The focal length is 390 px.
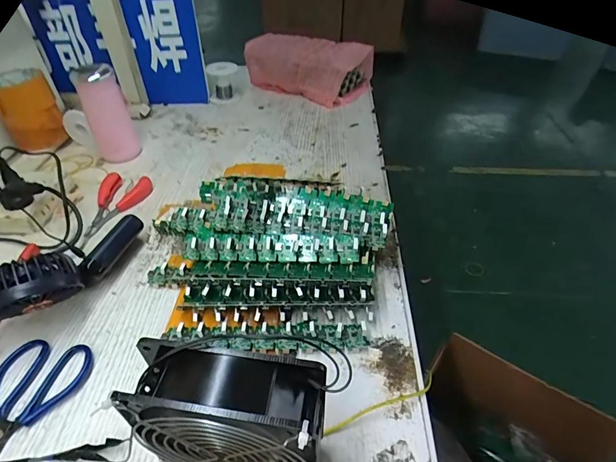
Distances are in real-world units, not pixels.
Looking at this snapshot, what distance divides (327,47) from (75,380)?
26.16 inches

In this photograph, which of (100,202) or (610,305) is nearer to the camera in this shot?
(100,202)

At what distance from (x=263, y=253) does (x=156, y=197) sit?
0.224 m

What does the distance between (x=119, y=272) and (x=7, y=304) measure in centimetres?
12.1

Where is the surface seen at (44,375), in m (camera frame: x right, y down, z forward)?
(-0.247, 0.135, 0.351)

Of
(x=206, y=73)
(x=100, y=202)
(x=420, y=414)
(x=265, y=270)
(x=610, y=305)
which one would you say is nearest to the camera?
(x=420, y=414)

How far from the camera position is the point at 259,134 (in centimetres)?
66.8

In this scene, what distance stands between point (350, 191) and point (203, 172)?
225 millimetres

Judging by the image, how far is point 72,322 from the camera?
0.395 meters

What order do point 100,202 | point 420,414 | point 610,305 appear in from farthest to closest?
point 610,305 → point 100,202 → point 420,414

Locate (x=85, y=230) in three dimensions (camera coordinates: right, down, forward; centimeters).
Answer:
(-28.9, -0.1, 49.2)

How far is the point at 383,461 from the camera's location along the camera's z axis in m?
0.301

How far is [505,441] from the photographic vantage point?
841 millimetres

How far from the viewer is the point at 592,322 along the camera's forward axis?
4.013ft

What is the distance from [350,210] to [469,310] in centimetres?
97.5

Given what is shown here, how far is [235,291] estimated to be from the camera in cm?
40.4

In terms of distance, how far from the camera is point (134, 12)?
2.129 feet

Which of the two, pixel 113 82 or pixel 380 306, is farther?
pixel 113 82

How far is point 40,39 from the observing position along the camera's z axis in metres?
0.681

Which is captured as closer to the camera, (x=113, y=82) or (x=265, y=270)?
(x=265, y=270)

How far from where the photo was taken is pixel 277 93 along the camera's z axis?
0.774m

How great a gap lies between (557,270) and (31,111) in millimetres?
1548

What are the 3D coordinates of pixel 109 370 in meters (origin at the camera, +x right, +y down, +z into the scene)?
(-0.187, 0.131, 0.355)
